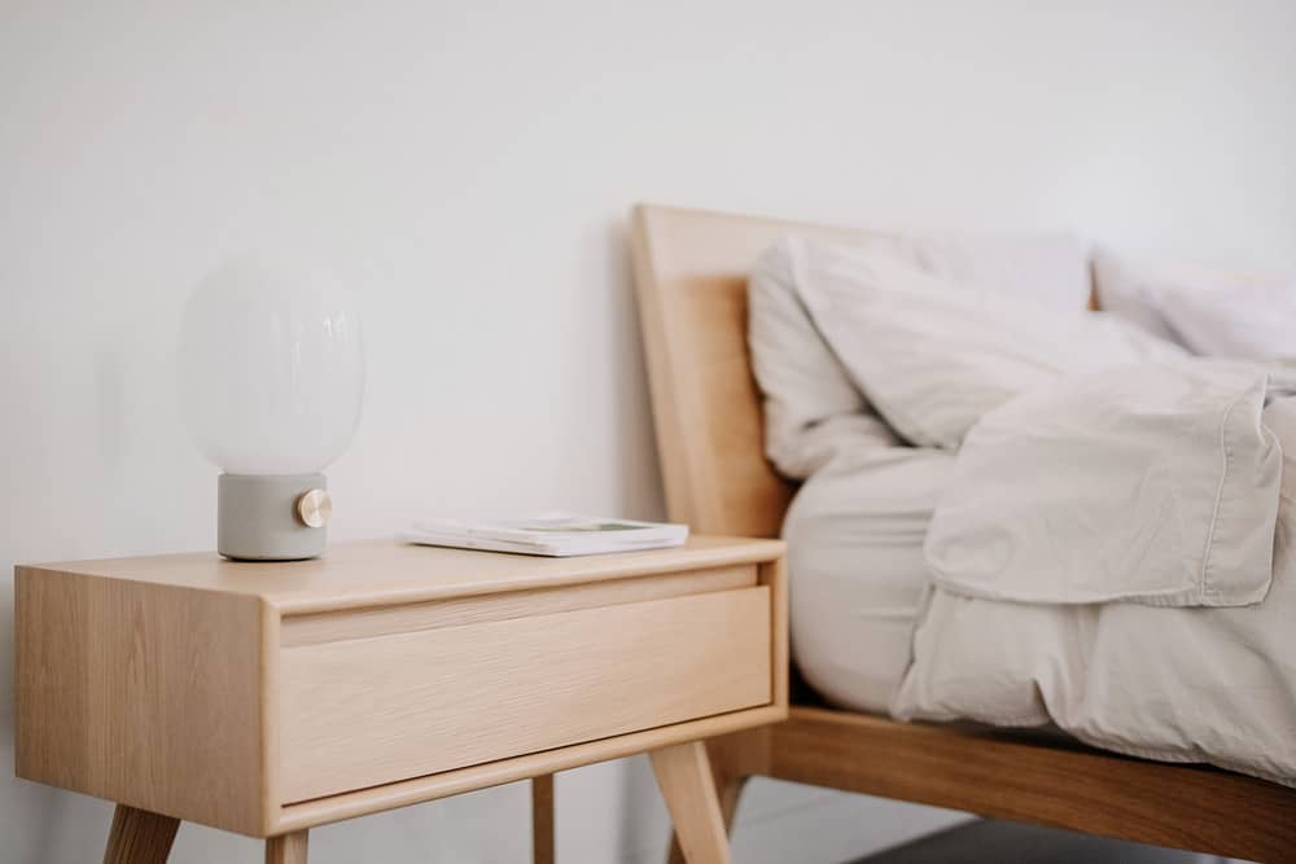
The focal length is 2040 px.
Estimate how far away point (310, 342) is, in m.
1.86
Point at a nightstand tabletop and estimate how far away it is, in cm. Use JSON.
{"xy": [407, 573], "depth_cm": 182.9}
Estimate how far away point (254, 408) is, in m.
1.85
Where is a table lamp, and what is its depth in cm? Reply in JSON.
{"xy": [270, 398], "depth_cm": 185.1}
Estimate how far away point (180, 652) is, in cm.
171.8
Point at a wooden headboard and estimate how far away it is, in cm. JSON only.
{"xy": [708, 363], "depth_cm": 251.3}
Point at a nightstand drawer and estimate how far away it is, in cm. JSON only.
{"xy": [512, 687], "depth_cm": 184.5}
